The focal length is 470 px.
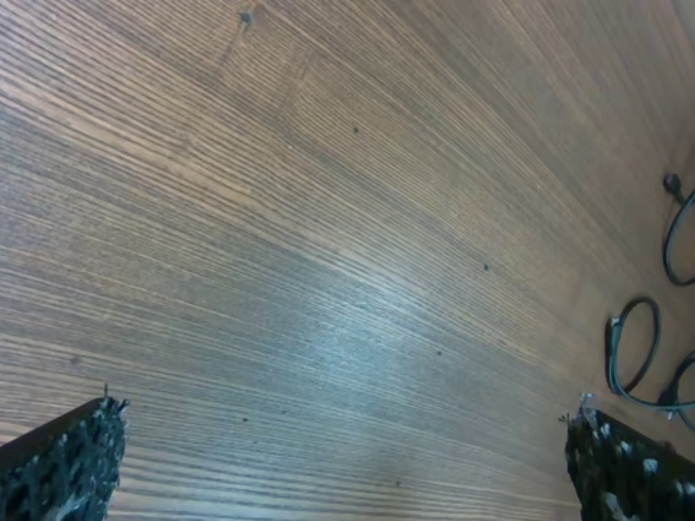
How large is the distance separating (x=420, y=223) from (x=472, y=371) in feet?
0.453

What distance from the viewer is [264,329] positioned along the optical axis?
0.263 m

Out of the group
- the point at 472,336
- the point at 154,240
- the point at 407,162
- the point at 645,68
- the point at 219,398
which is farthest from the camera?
the point at 645,68

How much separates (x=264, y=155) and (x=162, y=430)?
15.0cm

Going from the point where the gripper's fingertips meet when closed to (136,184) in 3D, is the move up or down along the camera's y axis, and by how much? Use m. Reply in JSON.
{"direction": "up", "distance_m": 0.068}

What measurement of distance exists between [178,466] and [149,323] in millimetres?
82

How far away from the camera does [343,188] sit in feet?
0.907

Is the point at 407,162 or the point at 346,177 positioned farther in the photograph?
the point at 407,162

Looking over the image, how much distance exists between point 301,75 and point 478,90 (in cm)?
14.0

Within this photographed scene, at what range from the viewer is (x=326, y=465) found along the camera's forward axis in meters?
0.305

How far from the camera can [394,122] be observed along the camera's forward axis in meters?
0.289

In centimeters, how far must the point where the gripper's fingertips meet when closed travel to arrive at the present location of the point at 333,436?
22.4

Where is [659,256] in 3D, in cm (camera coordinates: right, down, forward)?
(36.2, -0.4, 53.6)

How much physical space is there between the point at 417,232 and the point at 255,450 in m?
0.170

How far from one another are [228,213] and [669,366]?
0.635 m

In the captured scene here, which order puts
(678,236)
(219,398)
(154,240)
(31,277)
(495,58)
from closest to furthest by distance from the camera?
(31,277) → (154,240) → (219,398) → (495,58) → (678,236)

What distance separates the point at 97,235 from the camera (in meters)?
0.207

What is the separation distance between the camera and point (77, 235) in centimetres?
20.3

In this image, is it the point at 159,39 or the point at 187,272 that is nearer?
the point at 159,39

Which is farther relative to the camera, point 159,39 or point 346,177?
point 346,177

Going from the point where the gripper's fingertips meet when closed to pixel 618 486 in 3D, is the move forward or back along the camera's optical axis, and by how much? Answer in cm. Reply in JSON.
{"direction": "back", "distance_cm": 1.7}

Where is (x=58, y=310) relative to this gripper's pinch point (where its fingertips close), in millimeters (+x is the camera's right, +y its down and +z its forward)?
(-126, -12, 108)

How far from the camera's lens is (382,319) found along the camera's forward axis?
31.1 cm

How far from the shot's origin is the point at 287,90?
0.807ft

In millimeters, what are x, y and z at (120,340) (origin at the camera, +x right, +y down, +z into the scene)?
(-106, 38, 220)

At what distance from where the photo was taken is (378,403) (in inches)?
12.68

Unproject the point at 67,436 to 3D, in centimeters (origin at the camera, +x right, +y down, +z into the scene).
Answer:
(-4.6, 2.9, 7.7)
